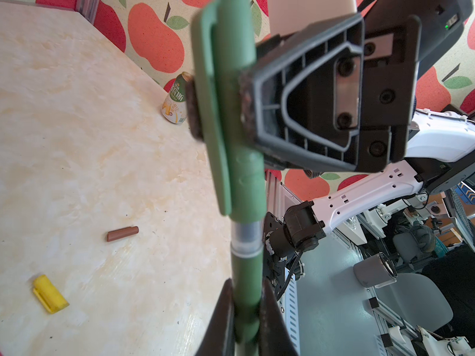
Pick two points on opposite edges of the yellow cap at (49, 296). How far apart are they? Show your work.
Physical size: about 4.1 cm
Edge pixels: (35, 279), (60, 310)
Size in pixels = sqrt((60 - 35)^2 + (310 - 279)^2) = 40 px
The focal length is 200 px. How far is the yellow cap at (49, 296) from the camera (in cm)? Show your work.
Distance from the camera = focal length * physical size / size in pixels = 200 * 4.1 / 40 = 20.5 cm
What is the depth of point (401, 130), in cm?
10.1
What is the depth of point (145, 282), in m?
0.28
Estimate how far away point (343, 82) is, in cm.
9.2
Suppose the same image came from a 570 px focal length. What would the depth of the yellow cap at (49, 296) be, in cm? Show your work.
Distance from the camera = focal length * physical size / size in pixels = 570 * 4.1 / 40 = 58.4 cm
